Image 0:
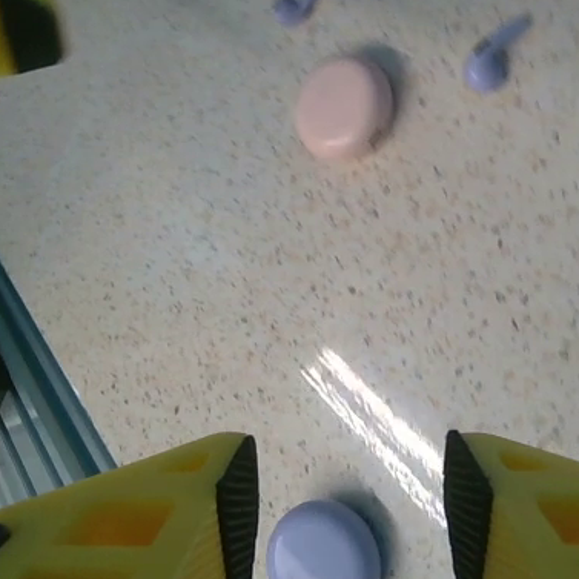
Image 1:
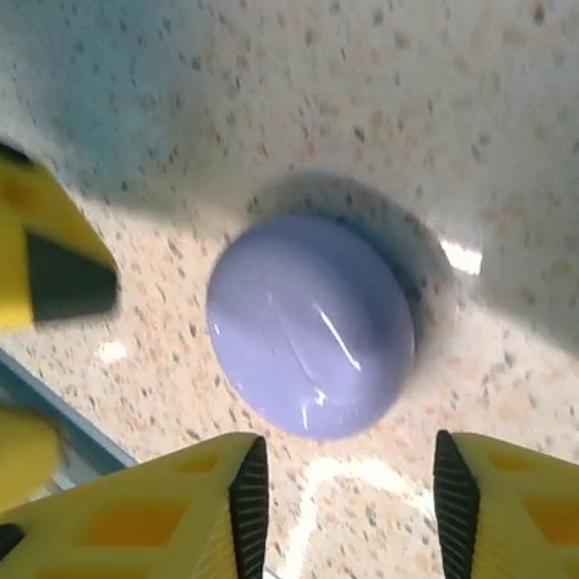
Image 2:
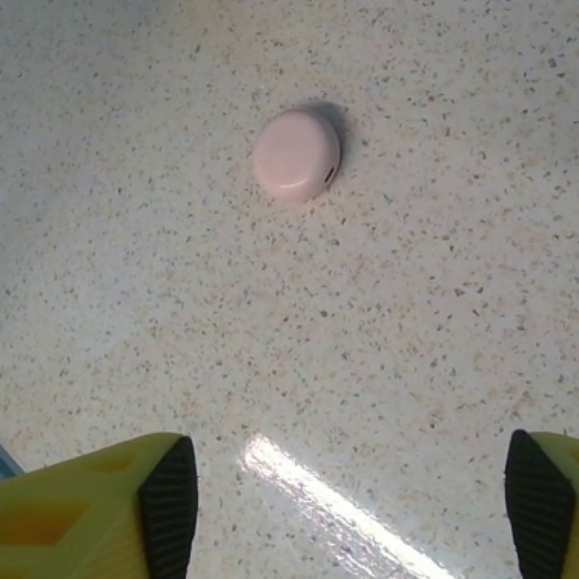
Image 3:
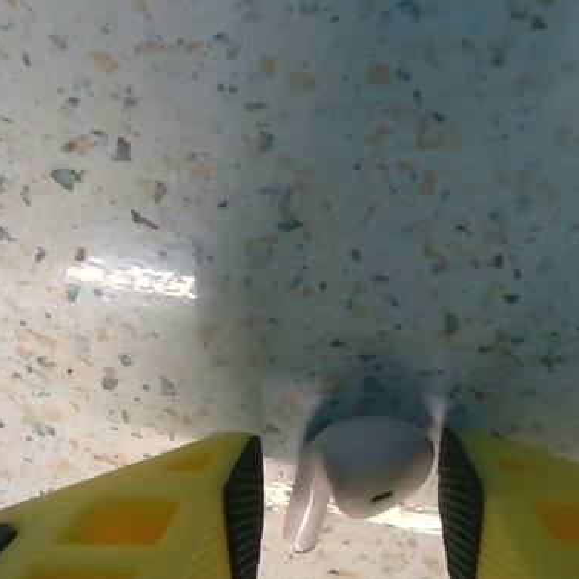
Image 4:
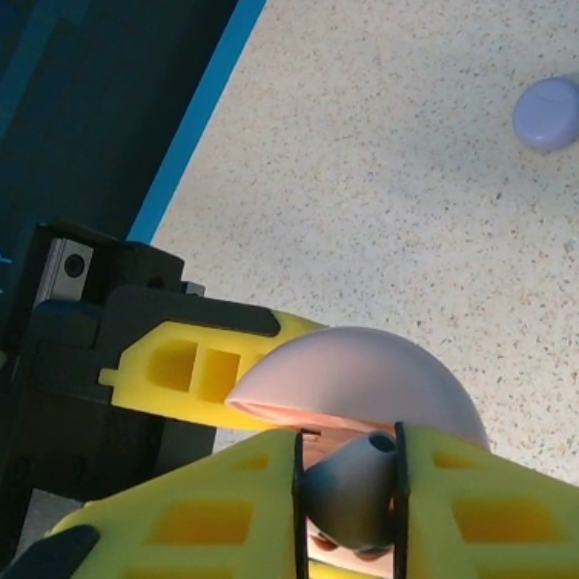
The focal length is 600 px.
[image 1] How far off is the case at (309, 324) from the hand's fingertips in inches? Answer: About 1.2 inches straight-line.
